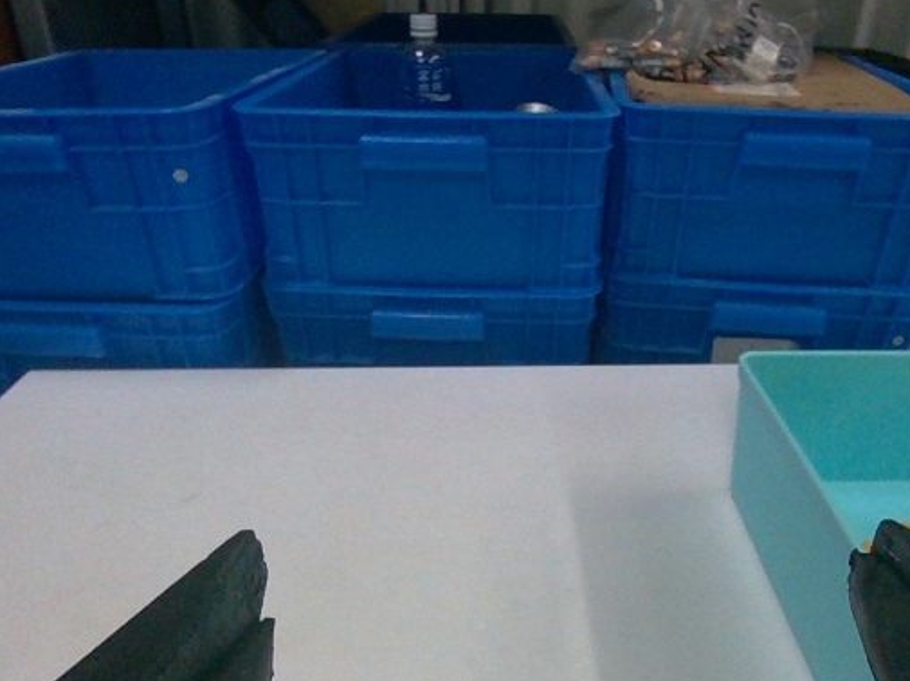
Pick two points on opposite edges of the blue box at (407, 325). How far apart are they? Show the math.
True size ≈ 29.3 cm
Endpoints: (277, 324), (589, 327)
Size in pixels = √((589 - 277)² + (327 - 324)²) = 312 px
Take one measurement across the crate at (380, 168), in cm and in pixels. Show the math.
True size ≈ 29.1 cm
Endpoints: (256, 168), (604, 168)
Size in pixels = 604 - 256 = 348 px
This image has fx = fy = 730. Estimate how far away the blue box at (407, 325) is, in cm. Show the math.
Depth = focal length · true size / size in pixels = 730 · 29.3 / 312 = 68.6 cm
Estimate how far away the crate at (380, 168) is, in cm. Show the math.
Depth = focal length · true size / size in pixels = 730 · 29.1 / 348 = 61.0 cm
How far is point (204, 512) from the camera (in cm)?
48.0
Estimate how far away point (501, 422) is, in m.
0.570
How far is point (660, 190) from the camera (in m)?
0.654
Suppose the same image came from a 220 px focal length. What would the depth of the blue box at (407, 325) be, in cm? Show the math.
Depth = focal length · true size / size in pixels = 220 · 29.3 / 312 = 20.7 cm
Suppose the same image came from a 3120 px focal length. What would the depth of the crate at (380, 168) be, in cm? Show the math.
Depth = focal length · true size / size in pixels = 3120 · 29.1 / 348 = 260.9 cm
